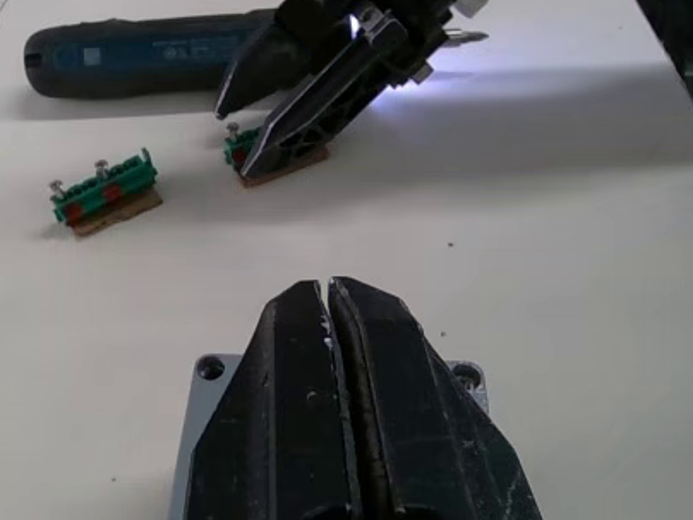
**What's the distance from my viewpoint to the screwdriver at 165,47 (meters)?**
The depth is 0.330 meters.

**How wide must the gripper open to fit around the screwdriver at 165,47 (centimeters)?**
About 3.6 centimeters.

